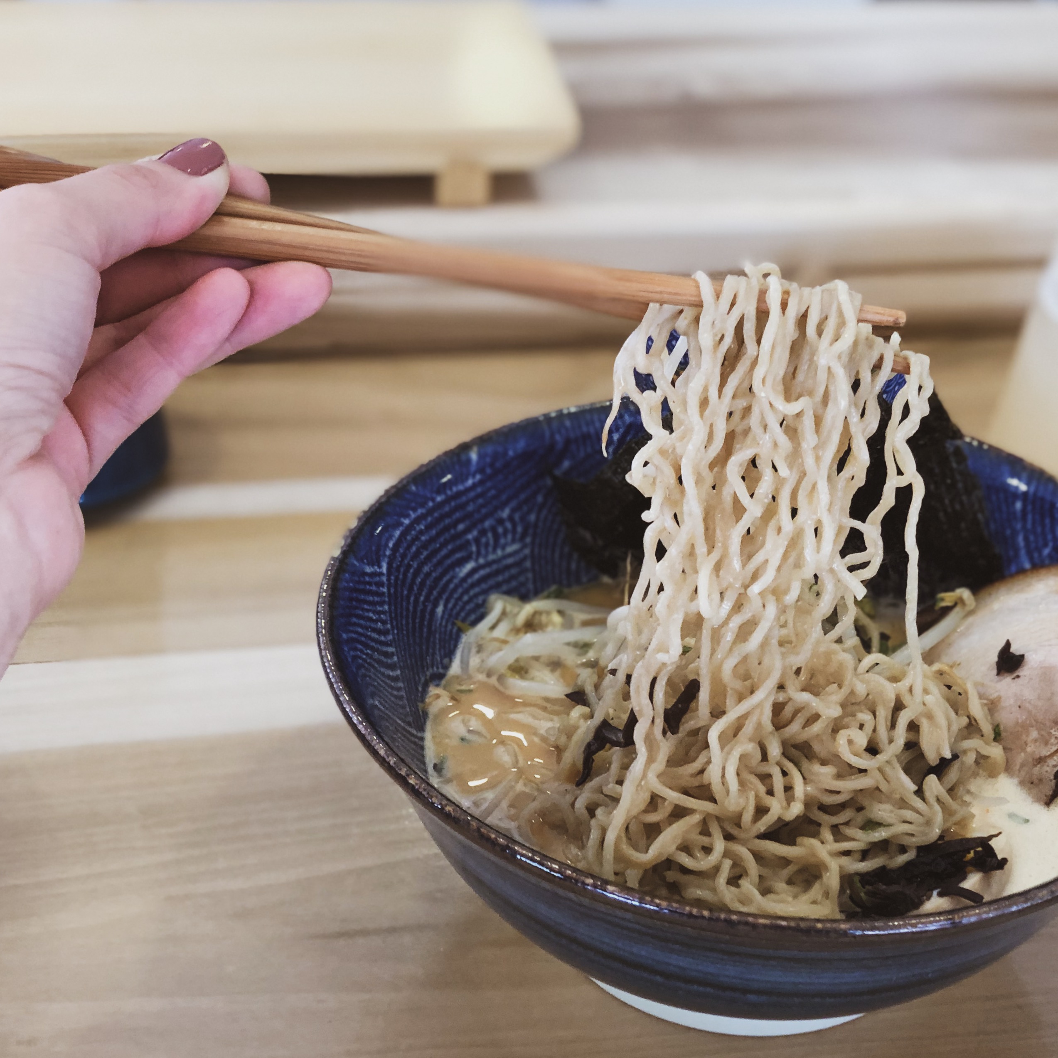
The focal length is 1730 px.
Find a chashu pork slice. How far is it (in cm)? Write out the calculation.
Location: (1034, 670)
Endpoints: (1021, 574), (1049, 803)
Size in pixels = √((1049 - 1021)² + (803 - 574)²) = 231 px
Real size ≈ 5.6 cm
Depth = focal length × real size / size in pixels = 1730 × 5.6 / 231 = 41.9 cm
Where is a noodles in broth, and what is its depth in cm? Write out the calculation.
Location: (741, 628)
Endpoints: (708, 904), (780, 276)
Size in pixels = √((780 - 708)² + (904 - 276)²) = 632 px
Real size ≈ 14.4 cm
Depth = focal length × real size / size in pixels = 1730 × 14.4 / 632 = 39.4 cm
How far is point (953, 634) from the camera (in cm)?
45.0
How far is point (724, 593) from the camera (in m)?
0.395
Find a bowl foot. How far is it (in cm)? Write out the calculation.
Location: (726, 1022)
Endpoints: (592, 978), (859, 1015)
Size in pixels = √((859 - 592)² + (1015 - 978)²) = 270 px
Real size ≈ 5.9 cm
Depth = focal length × real size / size in pixels = 1730 × 5.9 / 270 = 37.8 cm
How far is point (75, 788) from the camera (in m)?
0.425
